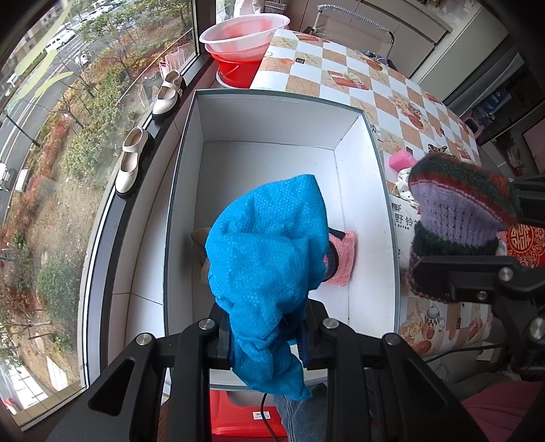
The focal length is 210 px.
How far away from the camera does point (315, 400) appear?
0.279m

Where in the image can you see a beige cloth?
[201, 238]

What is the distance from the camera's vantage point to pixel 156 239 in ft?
2.507

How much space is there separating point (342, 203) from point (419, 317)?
0.240m

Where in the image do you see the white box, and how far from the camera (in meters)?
(266, 125), 0.249 meters

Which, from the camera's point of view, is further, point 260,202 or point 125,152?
point 125,152

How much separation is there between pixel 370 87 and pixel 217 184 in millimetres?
433

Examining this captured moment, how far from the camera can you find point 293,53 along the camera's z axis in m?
0.352

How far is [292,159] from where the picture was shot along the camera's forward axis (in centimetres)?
28.5

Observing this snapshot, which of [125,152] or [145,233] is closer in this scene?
[125,152]

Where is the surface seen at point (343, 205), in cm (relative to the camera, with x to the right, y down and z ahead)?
(10.8, -3.7, 28.1)

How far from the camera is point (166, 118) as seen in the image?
67.3cm

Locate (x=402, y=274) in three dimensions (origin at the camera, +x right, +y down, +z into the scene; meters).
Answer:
(0.211, 0.066, 0.275)

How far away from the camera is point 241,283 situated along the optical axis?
2.69 inches

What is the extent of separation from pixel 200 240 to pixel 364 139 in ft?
0.722

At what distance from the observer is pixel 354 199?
0.818 ft

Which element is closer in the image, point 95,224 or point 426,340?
point 426,340

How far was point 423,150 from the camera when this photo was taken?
34.8 centimetres

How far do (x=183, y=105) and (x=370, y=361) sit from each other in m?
1.023

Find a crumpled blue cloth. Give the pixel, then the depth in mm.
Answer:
(268,248), 74 mm
